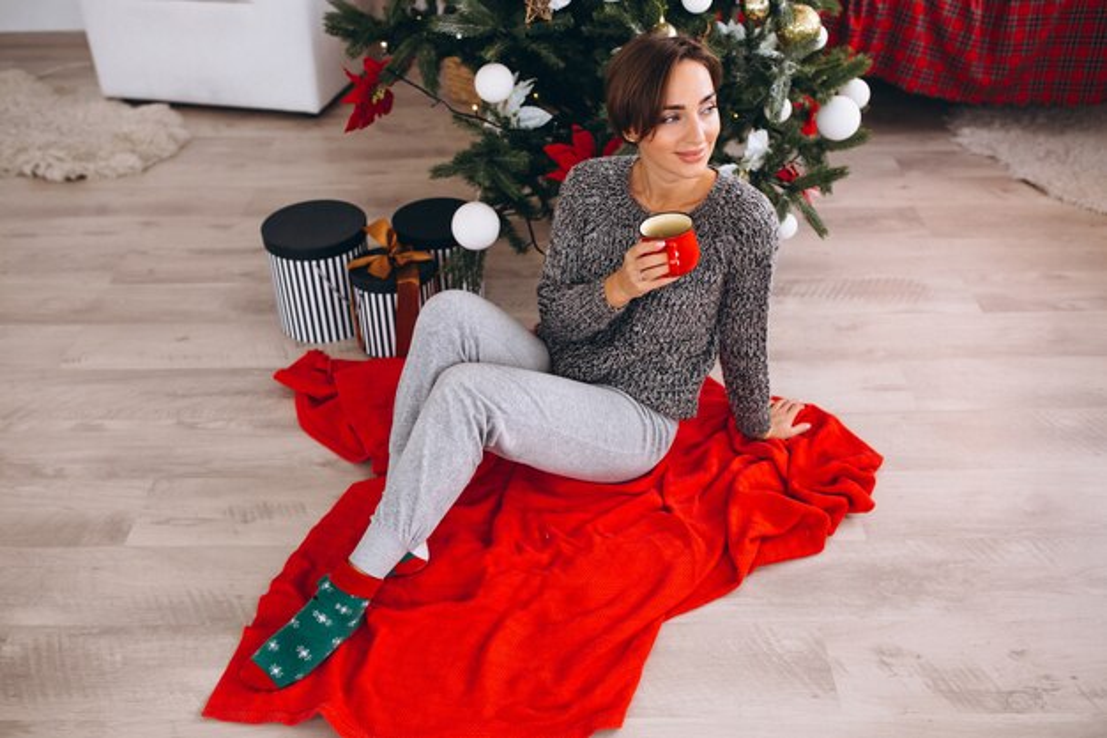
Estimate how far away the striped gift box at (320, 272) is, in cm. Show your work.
Endpoints: (313, 199), (313, 345)
True size ≈ 30.7 cm
Size in the image = 345 - 199 = 146 px
Focal length ≈ 960 px
Distance from the camera = focal length * true size / size in the image = 960 * 30.7 / 146 = 201.9 cm
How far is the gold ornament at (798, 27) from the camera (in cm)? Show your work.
Endpoints: (801, 3), (801, 46)
True size ≈ 7.9 cm
Size in the image = 46 - 3 = 43 px
Distance from the camera = focal length * true size / size in the image = 960 * 7.9 / 43 = 176.4 cm
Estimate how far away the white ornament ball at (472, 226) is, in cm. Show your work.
Endpoints: (475, 200), (475, 251)
True size ≈ 9.6 cm
Size in the image = 251 - 200 = 51 px
Distance from the camera = focal length * true size / size in the image = 960 * 9.6 / 51 = 180.7 cm
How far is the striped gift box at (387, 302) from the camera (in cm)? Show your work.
Endpoints: (400, 267), (400, 358)
True size ≈ 18.6 cm
Size in the image = 358 - 267 = 91 px
Distance from the camera = focal length * true size / size in the image = 960 * 18.6 / 91 = 196.2 cm
